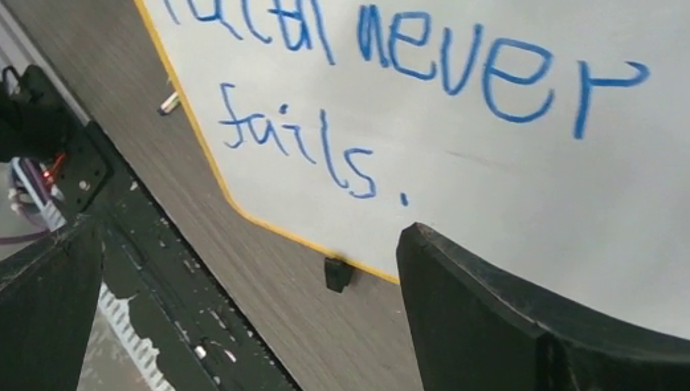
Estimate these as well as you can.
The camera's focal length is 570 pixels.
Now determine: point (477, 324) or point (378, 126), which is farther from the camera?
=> point (378, 126)
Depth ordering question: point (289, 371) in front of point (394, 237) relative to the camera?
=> no
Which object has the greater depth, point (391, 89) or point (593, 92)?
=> point (391, 89)
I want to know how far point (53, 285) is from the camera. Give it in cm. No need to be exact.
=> approximately 11cm
